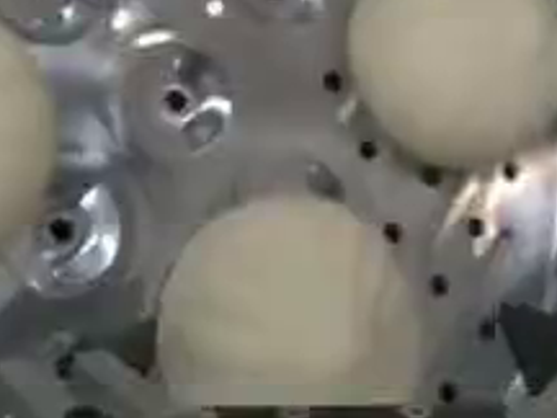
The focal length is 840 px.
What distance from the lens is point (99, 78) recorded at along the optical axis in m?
0.25

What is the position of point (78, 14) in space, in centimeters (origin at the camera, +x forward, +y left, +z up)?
(24.7, 5.9, 5.8)

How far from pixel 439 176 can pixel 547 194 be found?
4.1 cm

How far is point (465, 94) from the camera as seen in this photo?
0.807ft

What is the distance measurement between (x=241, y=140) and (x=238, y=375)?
0.253 feet

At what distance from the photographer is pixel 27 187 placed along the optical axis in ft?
0.67

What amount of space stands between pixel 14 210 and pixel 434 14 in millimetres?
130

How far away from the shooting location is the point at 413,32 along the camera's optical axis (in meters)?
0.25

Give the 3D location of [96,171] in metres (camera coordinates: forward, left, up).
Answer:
(0.242, 0.052, 0.011)

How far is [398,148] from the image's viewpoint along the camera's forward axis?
274 mm

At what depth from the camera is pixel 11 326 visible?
0.23m

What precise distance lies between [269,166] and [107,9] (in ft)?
0.22

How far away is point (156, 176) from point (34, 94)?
0.164 ft

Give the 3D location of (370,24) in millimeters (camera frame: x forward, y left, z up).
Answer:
(258, -29, 58)

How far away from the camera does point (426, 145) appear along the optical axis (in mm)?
260

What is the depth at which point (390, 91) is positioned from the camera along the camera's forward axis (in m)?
0.26

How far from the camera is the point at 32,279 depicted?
232mm
